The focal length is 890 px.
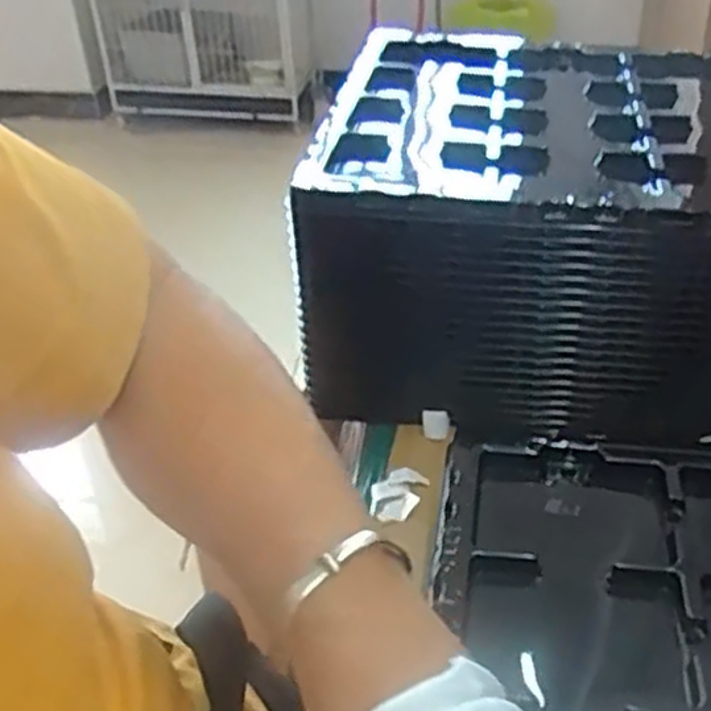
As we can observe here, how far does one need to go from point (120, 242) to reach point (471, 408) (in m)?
0.30

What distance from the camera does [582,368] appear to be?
22.41 inches

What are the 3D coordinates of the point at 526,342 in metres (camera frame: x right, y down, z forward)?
(0.110, -0.007, 0.557)

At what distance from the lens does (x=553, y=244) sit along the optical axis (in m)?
0.51

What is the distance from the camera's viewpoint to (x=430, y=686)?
0.827 feet

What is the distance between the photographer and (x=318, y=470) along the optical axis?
31.4 cm

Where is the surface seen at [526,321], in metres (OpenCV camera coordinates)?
(0.108, -0.020, 0.548)

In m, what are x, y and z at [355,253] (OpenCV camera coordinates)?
(0.004, -0.056, 0.539)

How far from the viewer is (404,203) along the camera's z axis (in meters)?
0.52

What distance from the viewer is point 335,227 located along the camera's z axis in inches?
21.06

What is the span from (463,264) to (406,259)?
0.03 metres

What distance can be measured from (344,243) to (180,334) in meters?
0.21

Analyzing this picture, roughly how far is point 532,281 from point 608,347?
71 mm

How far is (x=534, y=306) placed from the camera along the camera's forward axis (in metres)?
0.54

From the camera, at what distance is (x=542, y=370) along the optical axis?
56.6 cm

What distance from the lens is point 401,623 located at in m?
0.28
